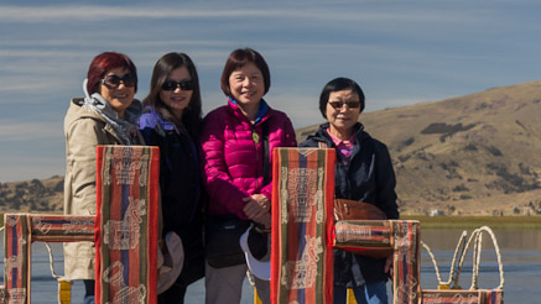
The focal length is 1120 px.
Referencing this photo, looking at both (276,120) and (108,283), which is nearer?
(108,283)

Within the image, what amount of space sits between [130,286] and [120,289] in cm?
5

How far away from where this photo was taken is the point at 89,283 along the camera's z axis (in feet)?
21.6

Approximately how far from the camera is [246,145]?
21.0 ft

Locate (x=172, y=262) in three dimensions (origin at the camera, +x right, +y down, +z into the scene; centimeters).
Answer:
(-52, 58, 591)

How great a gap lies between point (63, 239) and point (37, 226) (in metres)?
0.14

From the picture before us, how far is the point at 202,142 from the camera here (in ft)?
21.1

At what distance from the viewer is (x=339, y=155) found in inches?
283

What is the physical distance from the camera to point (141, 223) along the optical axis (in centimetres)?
545

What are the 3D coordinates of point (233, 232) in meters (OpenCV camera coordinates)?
(-0.21, 0.46, 6.34)

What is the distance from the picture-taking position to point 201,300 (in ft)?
129

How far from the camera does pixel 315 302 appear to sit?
5.41 meters

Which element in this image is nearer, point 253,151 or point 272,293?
point 272,293

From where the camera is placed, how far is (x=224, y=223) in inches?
249

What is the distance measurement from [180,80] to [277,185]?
126 cm

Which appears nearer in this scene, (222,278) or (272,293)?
(272,293)

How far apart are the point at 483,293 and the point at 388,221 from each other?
588 mm

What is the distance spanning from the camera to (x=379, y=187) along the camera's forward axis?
720 cm

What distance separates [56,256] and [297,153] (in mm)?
72576

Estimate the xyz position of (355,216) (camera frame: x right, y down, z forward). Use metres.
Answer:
(0.50, 0.38, 6.52)

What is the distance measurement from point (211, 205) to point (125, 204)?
39.2 inches
